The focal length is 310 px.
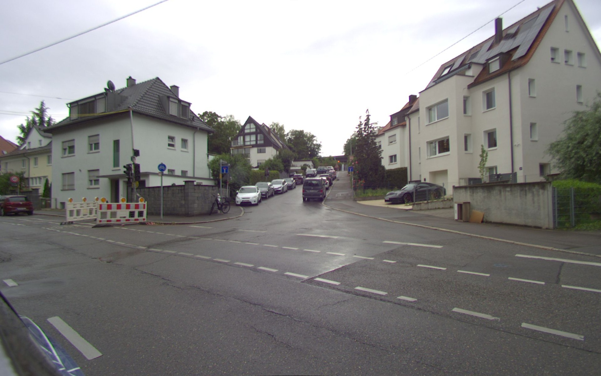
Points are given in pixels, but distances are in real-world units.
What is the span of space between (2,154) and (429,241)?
72896mm

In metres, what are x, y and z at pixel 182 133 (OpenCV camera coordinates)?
(-10.38, -4.79, 28.64)

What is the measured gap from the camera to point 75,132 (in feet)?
93.0

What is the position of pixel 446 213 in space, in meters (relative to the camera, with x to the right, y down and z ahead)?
(7.56, 1.30, 15.65)

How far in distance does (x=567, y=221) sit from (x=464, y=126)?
15284 millimetres

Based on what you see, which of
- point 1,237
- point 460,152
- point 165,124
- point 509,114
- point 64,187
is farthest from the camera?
point 64,187

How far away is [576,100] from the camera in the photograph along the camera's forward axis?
75.1ft

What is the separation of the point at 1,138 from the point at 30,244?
219 ft

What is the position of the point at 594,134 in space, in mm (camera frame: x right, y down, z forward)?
(11108, -1896, 11627)

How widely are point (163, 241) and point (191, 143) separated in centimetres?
2099

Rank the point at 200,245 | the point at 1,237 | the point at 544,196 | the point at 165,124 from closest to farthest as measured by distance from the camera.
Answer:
1. the point at 544,196
2. the point at 1,237
3. the point at 200,245
4. the point at 165,124

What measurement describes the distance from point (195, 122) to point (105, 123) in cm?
751

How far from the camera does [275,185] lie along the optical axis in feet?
124

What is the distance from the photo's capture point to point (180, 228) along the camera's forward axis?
1355 centimetres

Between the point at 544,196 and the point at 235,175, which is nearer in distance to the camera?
the point at 544,196

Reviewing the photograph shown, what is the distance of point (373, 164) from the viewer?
31.2m

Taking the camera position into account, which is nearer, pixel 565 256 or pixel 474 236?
pixel 565 256

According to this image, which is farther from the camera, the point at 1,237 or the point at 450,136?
the point at 450,136

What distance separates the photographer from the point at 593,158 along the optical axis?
38.2ft

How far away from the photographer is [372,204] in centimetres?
2335

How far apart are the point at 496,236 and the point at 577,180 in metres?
4.82

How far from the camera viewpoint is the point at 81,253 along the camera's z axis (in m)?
8.26

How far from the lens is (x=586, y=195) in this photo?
10.4m
